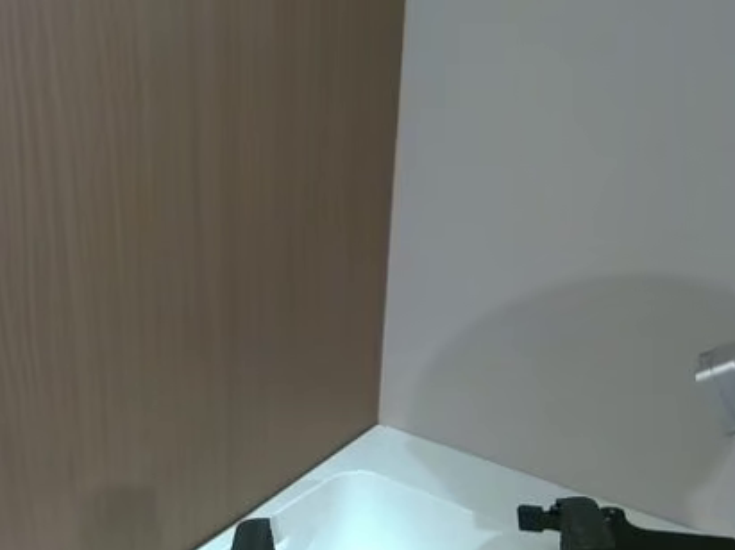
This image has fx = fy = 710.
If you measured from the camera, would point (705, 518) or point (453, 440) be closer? Point (705, 518)
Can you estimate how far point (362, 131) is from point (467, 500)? 44.4 cm
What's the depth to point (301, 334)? 77.9 cm
